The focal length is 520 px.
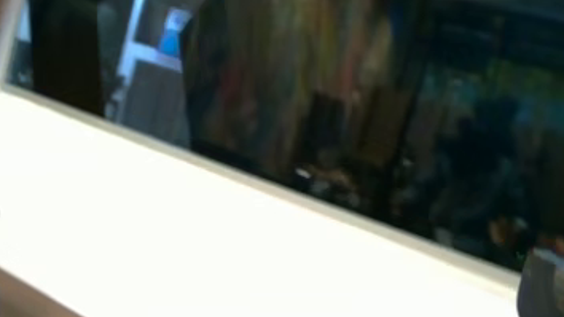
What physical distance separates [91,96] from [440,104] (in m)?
0.724

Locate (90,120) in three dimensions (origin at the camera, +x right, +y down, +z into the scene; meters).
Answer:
(-0.403, -0.080, 1.056)

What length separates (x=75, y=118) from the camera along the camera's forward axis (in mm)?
1050

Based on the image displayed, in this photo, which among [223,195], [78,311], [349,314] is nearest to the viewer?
[349,314]

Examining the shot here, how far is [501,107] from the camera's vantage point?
86.1 centimetres

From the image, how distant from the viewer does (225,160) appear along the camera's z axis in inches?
39.52

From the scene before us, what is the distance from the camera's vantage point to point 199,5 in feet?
3.386

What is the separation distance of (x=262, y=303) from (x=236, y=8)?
55.6cm

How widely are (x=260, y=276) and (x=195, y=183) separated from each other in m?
0.198

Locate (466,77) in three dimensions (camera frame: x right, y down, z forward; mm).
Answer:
(306, -137, 878)

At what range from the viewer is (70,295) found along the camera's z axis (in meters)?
1.045

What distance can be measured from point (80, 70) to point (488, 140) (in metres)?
0.845

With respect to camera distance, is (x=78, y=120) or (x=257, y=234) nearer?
(x=257, y=234)

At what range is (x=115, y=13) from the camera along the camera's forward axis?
1.096 meters

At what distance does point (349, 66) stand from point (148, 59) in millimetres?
426

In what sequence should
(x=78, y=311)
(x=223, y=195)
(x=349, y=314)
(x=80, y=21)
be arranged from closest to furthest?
(x=349, y=314)
(x=223, y=195)
(x=78, y=311)
(x=80, y=21)

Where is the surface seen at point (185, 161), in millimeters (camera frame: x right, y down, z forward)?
(-179, 5, 949)

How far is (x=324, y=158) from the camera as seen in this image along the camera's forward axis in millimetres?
945

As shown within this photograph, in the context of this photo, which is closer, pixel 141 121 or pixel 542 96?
pixel 542 96

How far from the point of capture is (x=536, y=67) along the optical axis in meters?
0.845

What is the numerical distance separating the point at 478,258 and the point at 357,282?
19.4cm

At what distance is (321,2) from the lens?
37.62 inches
